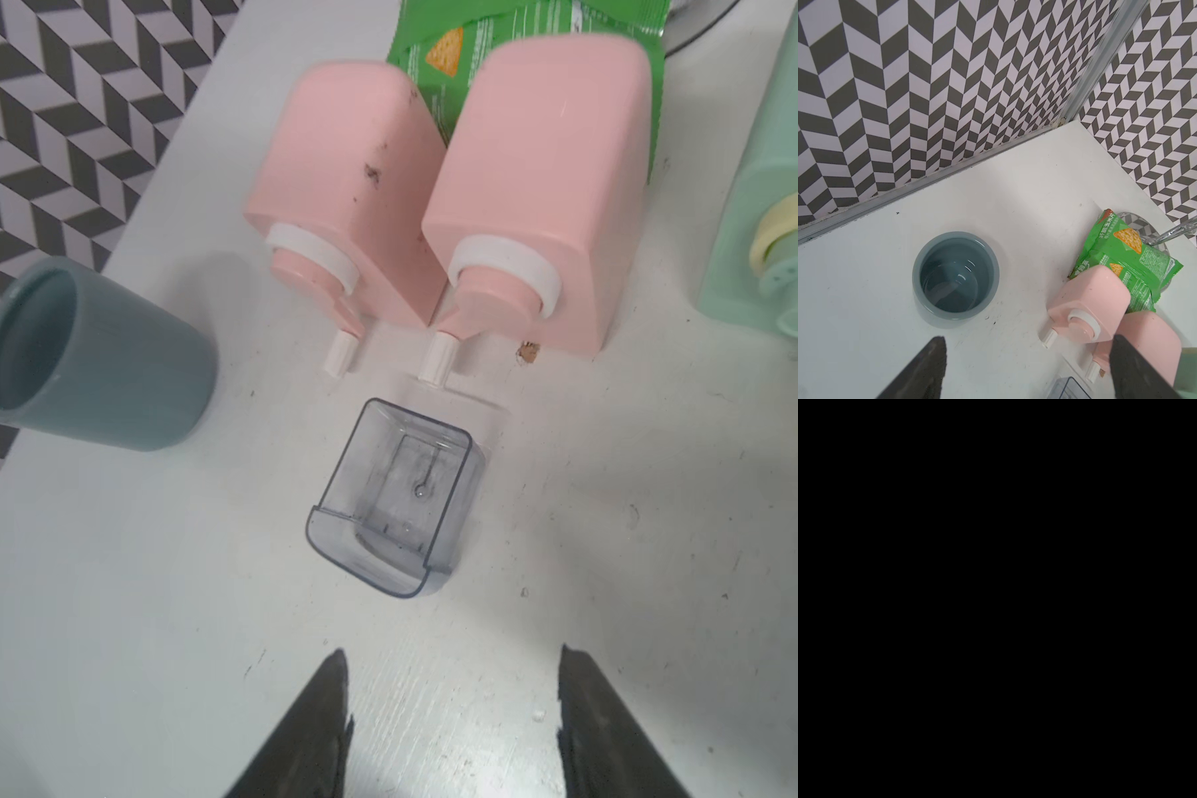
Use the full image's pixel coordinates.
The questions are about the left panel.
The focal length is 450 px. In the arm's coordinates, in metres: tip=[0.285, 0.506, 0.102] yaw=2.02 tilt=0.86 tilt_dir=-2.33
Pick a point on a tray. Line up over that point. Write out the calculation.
Tray: pixel (395, 508)
Where the gripper would land: (512, 624)
Offset right in the picture ≈ -0.048 m
Offset up in the picture ≈ 0.042 m
Picture right, in the arm's axes = (cos(yaw), sin(yaw)) = (cos(2.02), sin(2.02)) = (-0.434, 0.901)
Picture up, in the arm's axes = (-sin(yaw), cos(yaw)) = (-0.901, -0.434)
Move = offset right × picture right + offset up × picture up = -0.048 × (-0.434, 0.901) + 0.042 × (-0.901, -0.434) = (-0.017, -0.061) m
New position = tip + move = (0.285, 0.506) + (-0.017, -0.061) = (0.268, 0.445) m
Length of the move = √((-0.017)² + (-0.061)²) = 0.063 m
Lined up before moving (within 0.02 m)? 0.063 ≥ 0.02, so no
